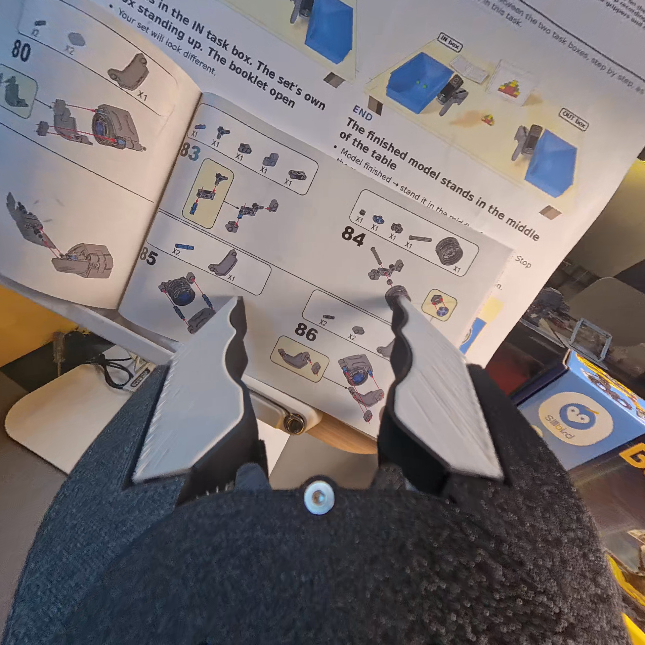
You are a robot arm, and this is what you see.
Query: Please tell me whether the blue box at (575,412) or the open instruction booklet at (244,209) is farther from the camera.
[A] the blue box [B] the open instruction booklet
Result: [A] the blue box
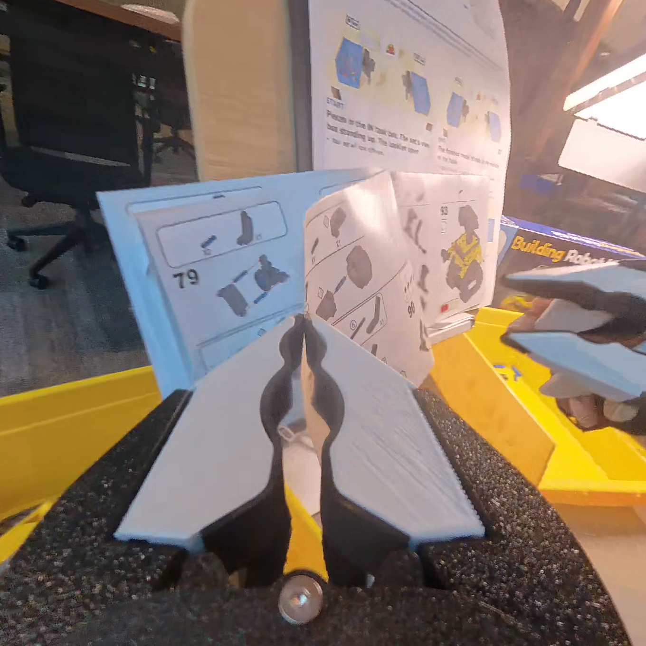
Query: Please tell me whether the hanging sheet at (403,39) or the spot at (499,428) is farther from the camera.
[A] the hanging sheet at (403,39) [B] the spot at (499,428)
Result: [B] the spot at (499,428)
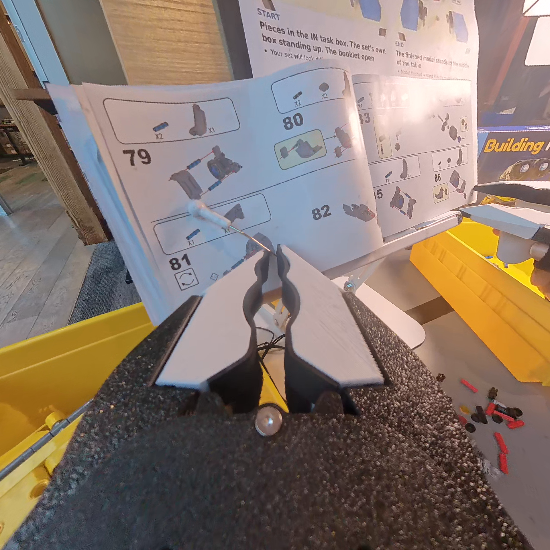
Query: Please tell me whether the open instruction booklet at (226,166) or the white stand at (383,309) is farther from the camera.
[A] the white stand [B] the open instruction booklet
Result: [A] the white stand
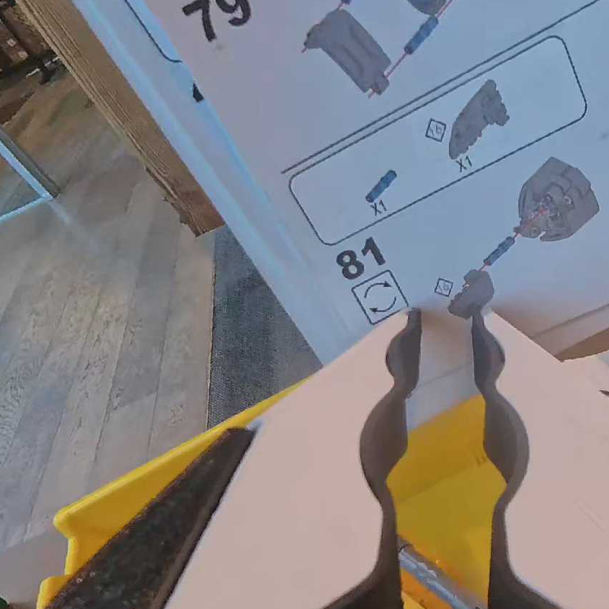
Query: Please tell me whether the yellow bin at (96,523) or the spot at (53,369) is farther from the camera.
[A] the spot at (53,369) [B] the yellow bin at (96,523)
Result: [A] the spot at (53,369)
